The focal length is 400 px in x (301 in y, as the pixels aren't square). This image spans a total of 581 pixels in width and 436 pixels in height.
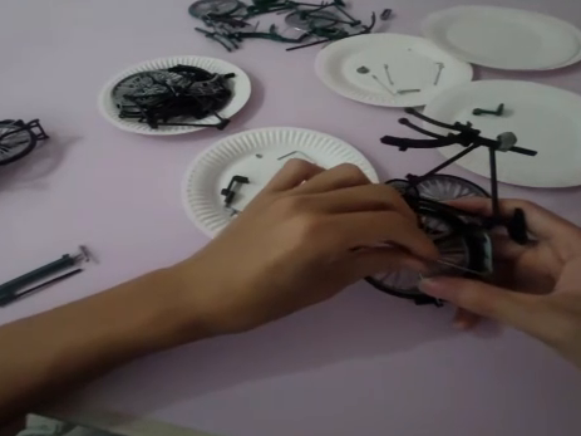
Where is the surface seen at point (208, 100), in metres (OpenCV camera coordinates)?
(-0.077, -0.148, 0.355)

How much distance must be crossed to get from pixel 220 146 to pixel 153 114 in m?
0.08

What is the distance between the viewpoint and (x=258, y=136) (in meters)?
0.33

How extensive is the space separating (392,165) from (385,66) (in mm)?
168

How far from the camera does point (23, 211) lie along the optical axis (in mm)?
303

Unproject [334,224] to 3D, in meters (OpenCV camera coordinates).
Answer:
(0.018, 0.003, 0.178)

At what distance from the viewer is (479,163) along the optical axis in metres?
0.33

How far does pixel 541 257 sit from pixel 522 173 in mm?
121

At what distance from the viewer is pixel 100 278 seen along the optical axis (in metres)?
0.27

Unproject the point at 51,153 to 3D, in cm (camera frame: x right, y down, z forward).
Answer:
(-22.2, -7.8, 34.0)

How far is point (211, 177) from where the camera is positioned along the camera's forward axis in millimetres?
311

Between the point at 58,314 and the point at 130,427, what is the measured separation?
88 mm

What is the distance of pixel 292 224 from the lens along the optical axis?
17.9 centimetres

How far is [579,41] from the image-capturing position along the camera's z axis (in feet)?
1.40

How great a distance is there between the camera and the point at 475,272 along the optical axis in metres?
0.24

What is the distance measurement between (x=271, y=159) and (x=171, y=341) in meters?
0.20

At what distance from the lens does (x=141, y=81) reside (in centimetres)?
37.0
